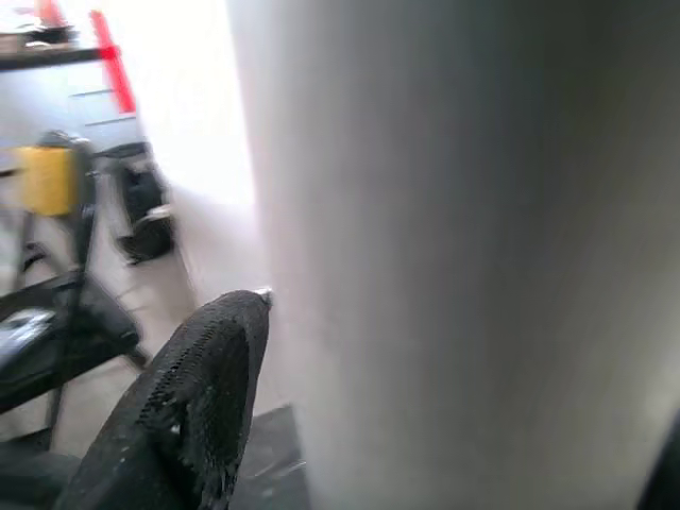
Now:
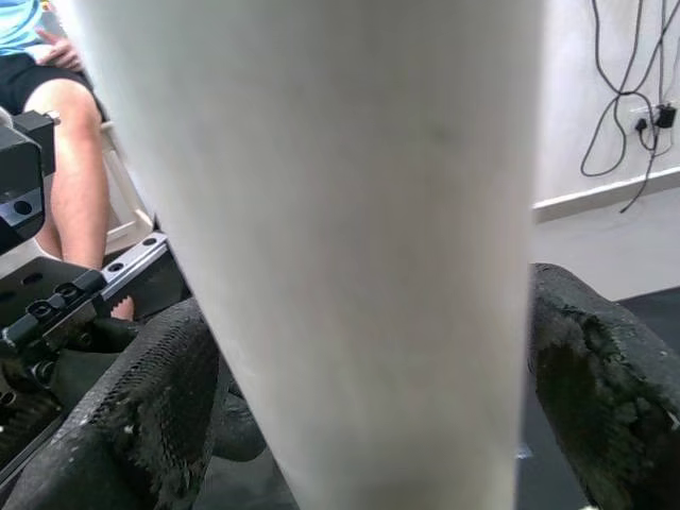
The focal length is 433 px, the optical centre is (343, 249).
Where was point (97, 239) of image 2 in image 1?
out of view
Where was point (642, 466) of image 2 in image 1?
out of view
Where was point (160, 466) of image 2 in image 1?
on the gripper
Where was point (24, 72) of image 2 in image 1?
out of view
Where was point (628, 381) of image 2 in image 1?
out of view
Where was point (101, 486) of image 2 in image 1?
on the gripper
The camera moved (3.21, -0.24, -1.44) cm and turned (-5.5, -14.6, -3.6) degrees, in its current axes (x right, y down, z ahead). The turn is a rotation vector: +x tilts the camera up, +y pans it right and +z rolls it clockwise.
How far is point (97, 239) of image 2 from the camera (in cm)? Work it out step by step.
In image 1: out of view, so can't triangulate
Depth ~ 86.0 cm
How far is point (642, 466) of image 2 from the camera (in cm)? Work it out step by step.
In image 1: out of view, so can't triangulate
Depth ~ 5.7 cm
